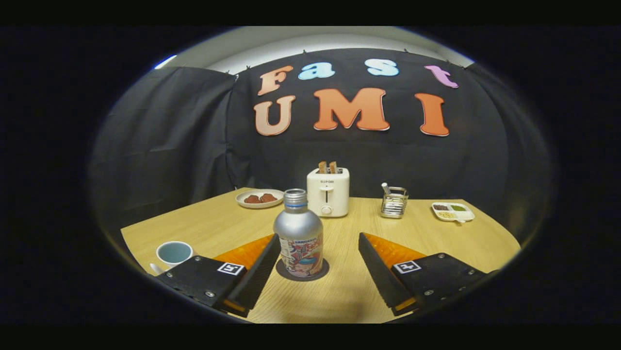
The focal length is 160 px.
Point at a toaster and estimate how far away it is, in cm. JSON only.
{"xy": [328, 192], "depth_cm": 48.8}
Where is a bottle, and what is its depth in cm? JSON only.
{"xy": [298, 233], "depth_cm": 19.5}
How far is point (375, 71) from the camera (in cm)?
55.8
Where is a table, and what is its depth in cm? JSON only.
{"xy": [359, 228], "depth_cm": 43.3}
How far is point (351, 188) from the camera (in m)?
0.781
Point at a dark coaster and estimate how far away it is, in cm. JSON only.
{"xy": [324, 268], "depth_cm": 26.5}
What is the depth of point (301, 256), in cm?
20.7
